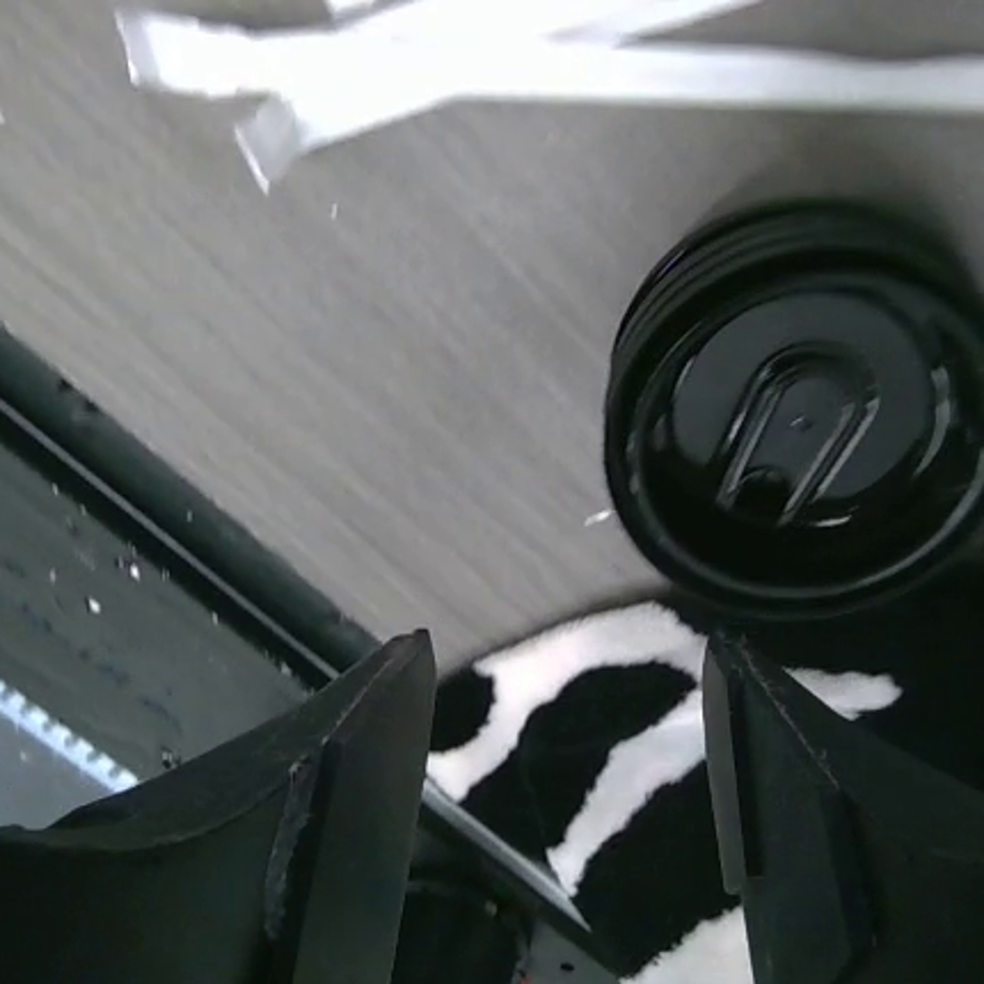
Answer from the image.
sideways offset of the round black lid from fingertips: 0.05 m to the right
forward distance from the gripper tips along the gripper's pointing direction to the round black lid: 0.07 m
